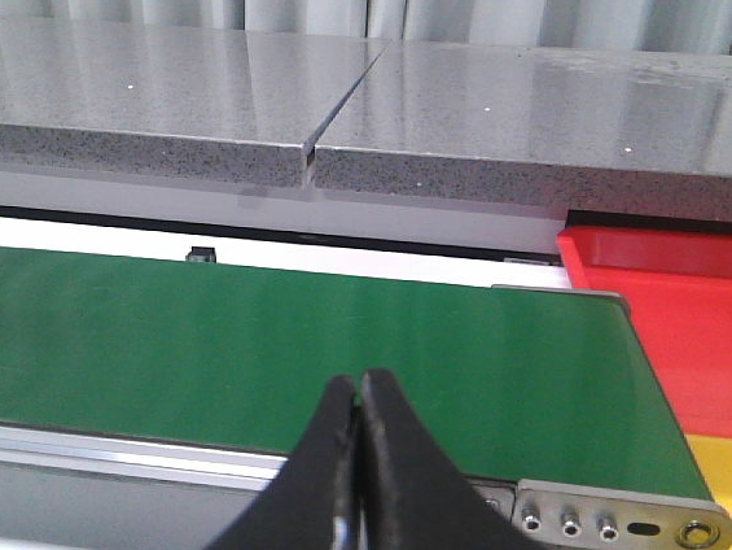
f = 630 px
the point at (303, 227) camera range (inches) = 22.8
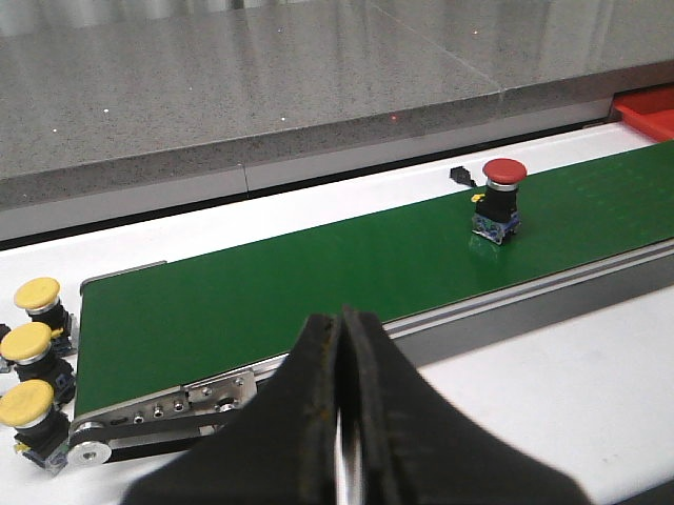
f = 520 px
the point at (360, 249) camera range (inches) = 19.8
